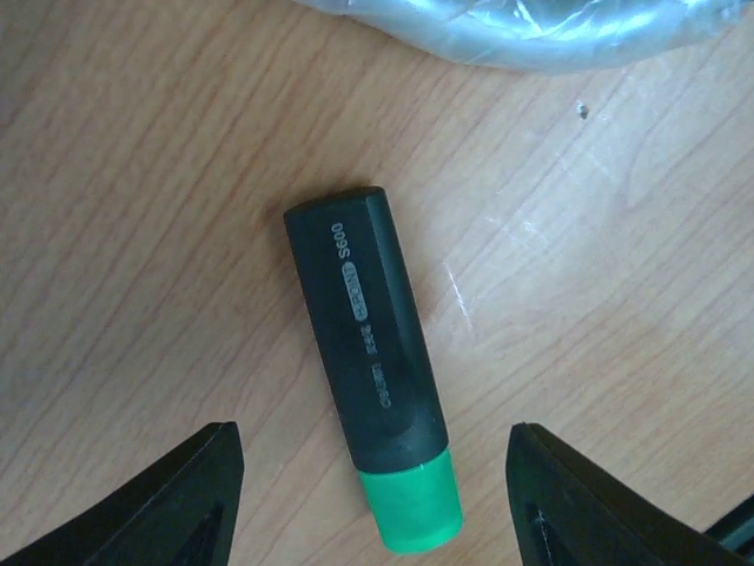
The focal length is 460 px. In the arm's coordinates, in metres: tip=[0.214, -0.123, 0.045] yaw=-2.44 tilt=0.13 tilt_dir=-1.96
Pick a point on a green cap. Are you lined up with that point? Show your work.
Green cap: pixel (412, 507)
Going straight down, the gripper lands at: (366, 395)
Error right in the image ≈ 0.012 m
Error up in the image ≈ -0.035 m
Image right, in the arm's axes = (cos(yaw), sin(yaw)) = (cos(-2.44), sin(-2.44)) = (-0.764, -0.645)
Image up, in the arm's axes = (-sin(yaw), cos(yaw)) = (0.645, -0.764)
Move = error right × image right + error up × image up = 0.012 × (-0.764, -0.645) + (-0.035) × (0.645, -0.764) = (-0.032, 0.019) m
Target = tip + move = (0.214, -0.123) + (-0.032, 0.019) = (0.182, -0.104) m
Distance to move = √((-0.032)² + 0.019²) = 0.037 m
Lined up (within 0.02 m)? 0.037 ≥ 0.02, so no
